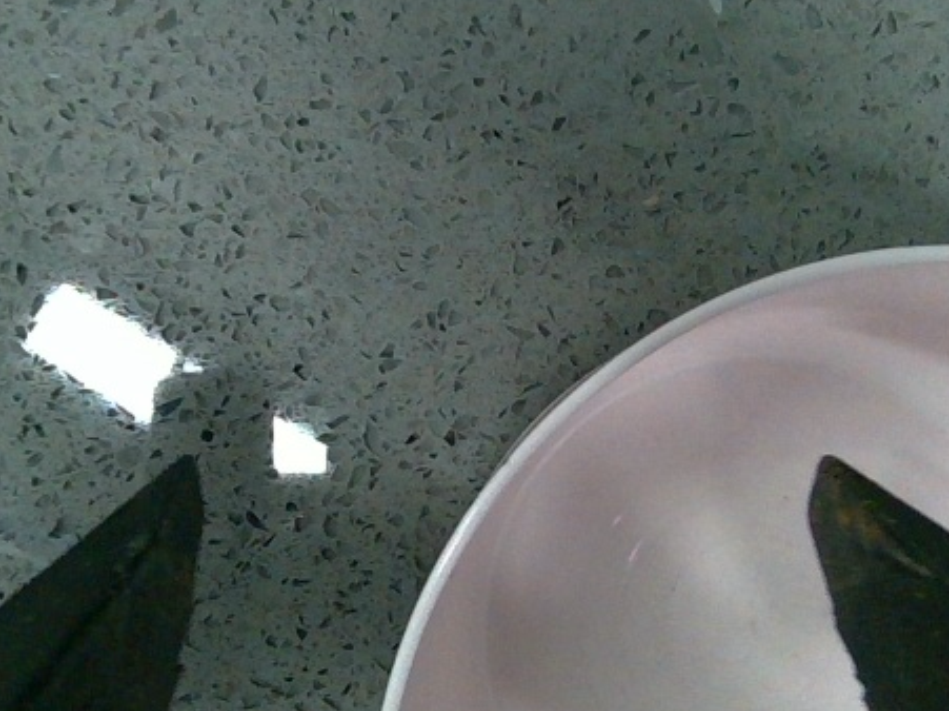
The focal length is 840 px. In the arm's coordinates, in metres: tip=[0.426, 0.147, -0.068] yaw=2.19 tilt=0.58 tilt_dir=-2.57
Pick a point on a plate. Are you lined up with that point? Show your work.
Plate: pixel (623, 615)
Where the gripper would land: (468, 450)
Offset right in the image ≈ 0.024 m
Offset up in the image ≈ -0.025 m
Image right, in the arm's axes = (cos(yaw), sin(yaw)) = (cos(2.19), sin(2.19)) = (-0.580, 0.814)
Image up, in the arm's axes = (-sin(yaw), cos(yaw)) = (-0.814, -0.580)
Move = offset right × image right + offset up × image up = 0.024 × (-0.580, 0.814) + (-0.025) × (-0.814, -0.580) = (0.006, 0.034) m
New position = tip + move = (0.426, 0.147) + (0.006, 0.034) = (0.432, 0.181) m
Distance to move = √(0.006² + 0.034²) = 0.035 m
Lined up (within 0.02 m)? 0.035 ≥ 0.02, so no
